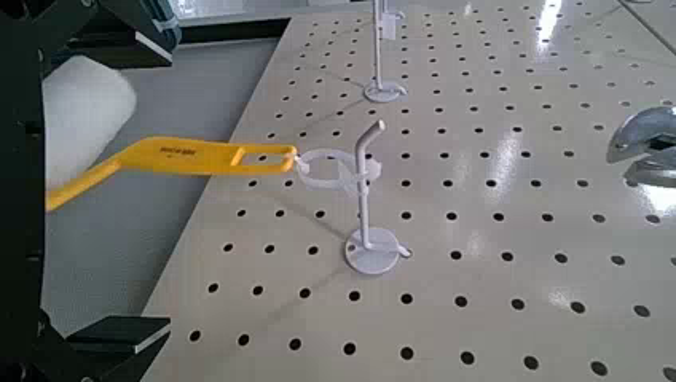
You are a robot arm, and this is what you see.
Operator: From where the camera sits, does the point at 534,66 lie nearer than the point at 539,295? True or false?
Robot: False
Operator: I'm wondering how far the point at 609,352 is from the point at 534,66. A rough figure will do.
Robot: 26 cm
Operator: Estimate how far from the lens the point at 145,89 is. A rough figure will do.
Robot: 45 cm
Operator: Depth reading at the point at 609,352? A rough figure will do.
Robot: 16 cm
